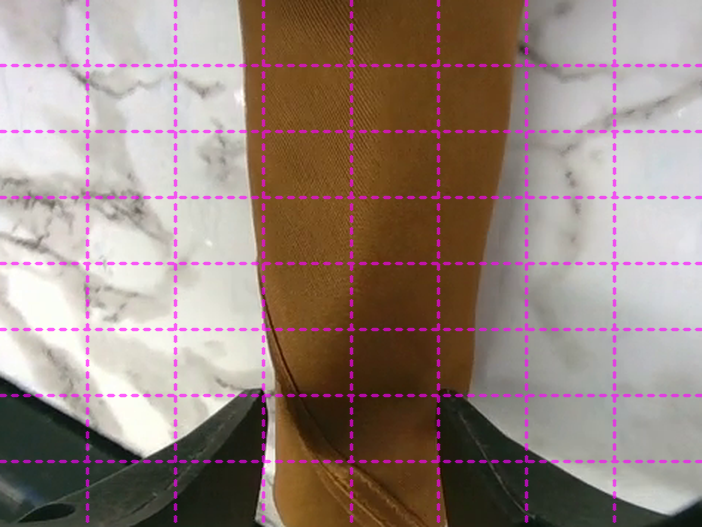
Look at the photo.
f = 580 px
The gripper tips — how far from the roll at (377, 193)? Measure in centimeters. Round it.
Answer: Estimated at 6 centimeters.
